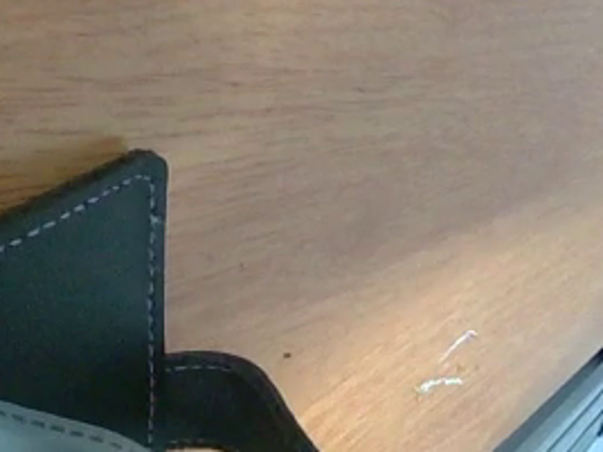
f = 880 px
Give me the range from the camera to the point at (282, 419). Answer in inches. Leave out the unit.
5.5
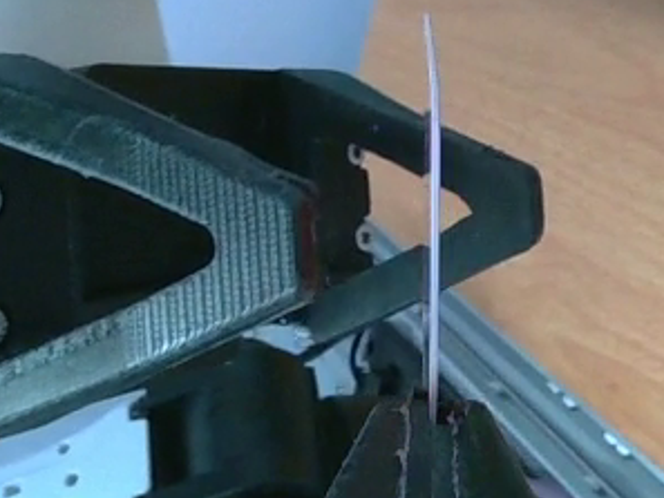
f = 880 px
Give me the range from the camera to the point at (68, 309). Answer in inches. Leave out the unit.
6.3
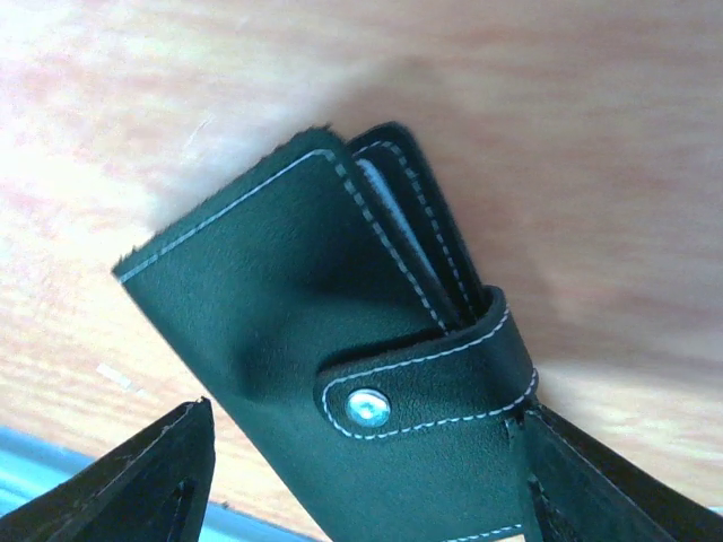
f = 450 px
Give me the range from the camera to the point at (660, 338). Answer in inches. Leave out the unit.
3.8
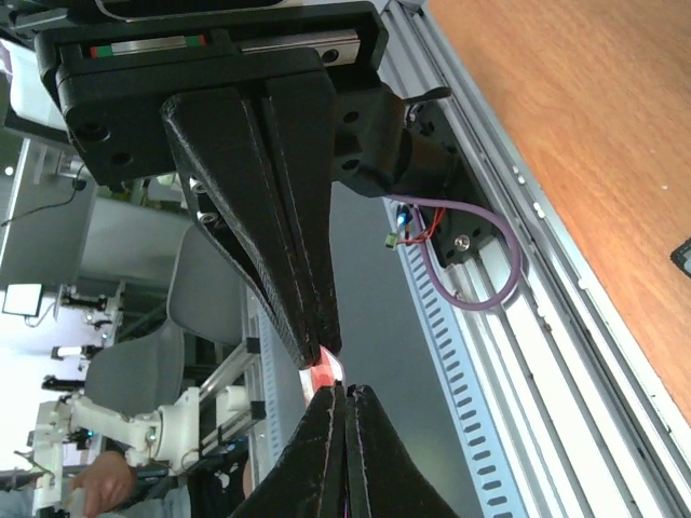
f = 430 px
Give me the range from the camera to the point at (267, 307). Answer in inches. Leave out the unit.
5.3
